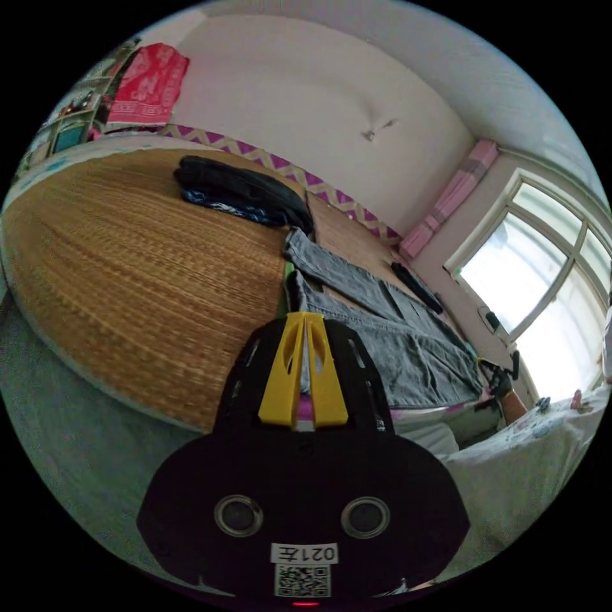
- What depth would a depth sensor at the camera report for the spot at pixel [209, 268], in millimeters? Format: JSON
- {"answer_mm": 275}
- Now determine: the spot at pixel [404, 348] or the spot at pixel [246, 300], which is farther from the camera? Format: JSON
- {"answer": "spot at pixel [404, 348]"}
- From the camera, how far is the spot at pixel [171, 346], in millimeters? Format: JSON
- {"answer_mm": 168}
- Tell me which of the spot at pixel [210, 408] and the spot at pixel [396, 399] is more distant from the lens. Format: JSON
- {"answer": "spot at pixel [396, 399]"}
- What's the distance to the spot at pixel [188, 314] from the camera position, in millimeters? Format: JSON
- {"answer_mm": 204}
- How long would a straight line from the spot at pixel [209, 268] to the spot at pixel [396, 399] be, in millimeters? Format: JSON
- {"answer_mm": 459}
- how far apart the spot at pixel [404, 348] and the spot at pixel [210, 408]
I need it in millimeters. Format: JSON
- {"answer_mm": 523}
